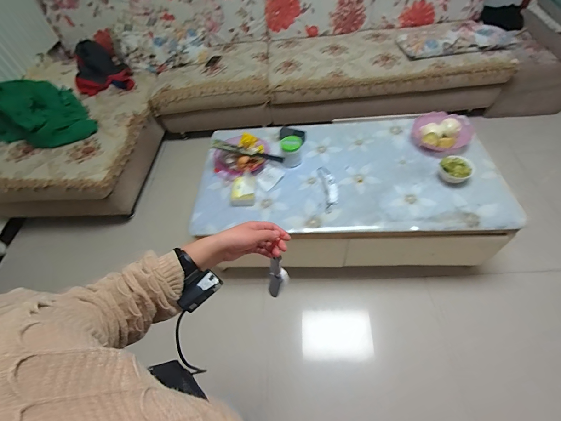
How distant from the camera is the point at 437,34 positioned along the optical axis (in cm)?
169.2

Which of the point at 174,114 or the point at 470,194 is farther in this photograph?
the point at 174,114

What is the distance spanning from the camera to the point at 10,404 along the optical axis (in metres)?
0.165

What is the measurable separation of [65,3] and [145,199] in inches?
49.64

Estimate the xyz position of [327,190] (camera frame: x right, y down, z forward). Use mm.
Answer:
(199, -86, 1190)

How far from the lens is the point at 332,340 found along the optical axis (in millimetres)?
2053

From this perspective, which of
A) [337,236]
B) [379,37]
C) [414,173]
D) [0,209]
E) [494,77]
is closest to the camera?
[337,236]

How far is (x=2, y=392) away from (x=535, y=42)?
9.388 feet

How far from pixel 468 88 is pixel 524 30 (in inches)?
31.55

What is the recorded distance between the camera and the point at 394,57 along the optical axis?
174.3cm

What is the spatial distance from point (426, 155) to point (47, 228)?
2.041m

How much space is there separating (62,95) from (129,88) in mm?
356

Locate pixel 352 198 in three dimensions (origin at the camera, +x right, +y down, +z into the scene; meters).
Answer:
(0.295, -0.048, 1.162)

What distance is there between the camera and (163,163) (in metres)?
1.880

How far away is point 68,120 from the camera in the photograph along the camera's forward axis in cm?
144.5

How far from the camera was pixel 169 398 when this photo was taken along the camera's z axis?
238 mm

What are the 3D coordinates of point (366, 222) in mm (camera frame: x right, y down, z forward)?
(334, 46, 1098)

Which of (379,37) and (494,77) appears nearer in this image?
(494,77)

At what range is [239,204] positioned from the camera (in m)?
1.162

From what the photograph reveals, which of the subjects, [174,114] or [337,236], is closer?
[337,236]

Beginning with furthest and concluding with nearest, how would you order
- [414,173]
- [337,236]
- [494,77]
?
[494,77] → [414,173] → [337,236]

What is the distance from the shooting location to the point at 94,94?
1.709 meters

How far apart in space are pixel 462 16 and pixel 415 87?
72.9 cm
